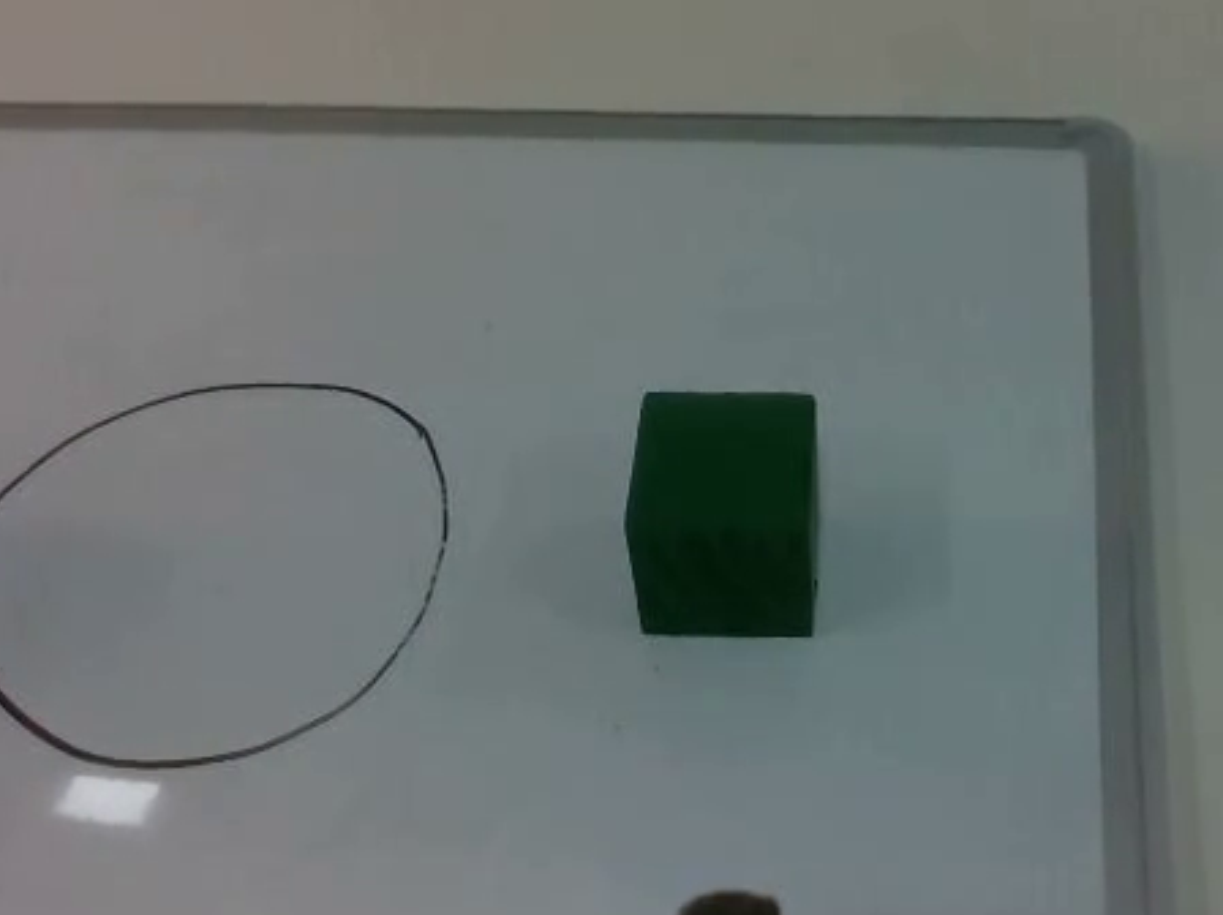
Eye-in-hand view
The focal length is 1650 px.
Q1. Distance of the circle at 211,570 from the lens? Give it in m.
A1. Close to 0.497 meters.

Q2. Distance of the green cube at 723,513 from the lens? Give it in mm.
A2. Approximately 435 millimeters.

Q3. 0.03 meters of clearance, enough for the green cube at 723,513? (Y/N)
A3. N

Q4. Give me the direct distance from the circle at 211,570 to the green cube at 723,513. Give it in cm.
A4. I'd say 17.0 centimeters.

